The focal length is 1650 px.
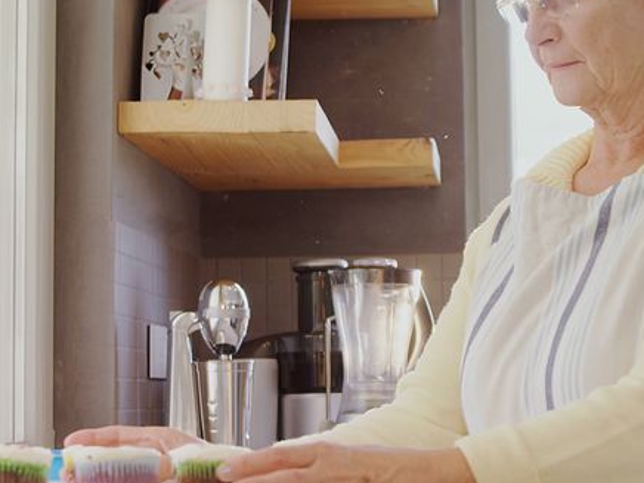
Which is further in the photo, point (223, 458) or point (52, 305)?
point (52, 305)

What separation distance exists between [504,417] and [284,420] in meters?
1.47

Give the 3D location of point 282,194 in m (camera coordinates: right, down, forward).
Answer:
(-0.08, -0.09, 3.29)

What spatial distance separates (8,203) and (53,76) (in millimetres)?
253

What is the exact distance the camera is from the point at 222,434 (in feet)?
8.02

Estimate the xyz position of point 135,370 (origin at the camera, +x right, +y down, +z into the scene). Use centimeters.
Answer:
(-29, 20, 263)

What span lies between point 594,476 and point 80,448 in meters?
0.37

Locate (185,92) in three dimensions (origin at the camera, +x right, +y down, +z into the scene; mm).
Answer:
(-214, -235, 2603)

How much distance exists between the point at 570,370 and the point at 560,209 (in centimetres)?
19

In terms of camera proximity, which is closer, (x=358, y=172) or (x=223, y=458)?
(x=223, y=458)

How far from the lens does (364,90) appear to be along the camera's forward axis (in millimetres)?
3301

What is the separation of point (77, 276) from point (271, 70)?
53 cm

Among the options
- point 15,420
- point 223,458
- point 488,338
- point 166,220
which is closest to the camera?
point 223,458

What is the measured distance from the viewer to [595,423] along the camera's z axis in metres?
1.19

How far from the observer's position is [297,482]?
1059 millimetres

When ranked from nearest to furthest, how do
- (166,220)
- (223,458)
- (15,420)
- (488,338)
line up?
1. (223,458)
2. (488,338)
3. (15,420)
4. (166,220)

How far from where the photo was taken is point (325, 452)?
107 centimetres

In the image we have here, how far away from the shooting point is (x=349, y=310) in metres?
2.65

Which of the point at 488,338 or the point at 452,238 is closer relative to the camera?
the point at 488,338

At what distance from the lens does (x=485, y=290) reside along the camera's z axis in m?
1.54

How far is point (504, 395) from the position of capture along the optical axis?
1.44 meters

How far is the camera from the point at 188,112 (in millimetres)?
2514

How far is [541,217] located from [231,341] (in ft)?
3.55
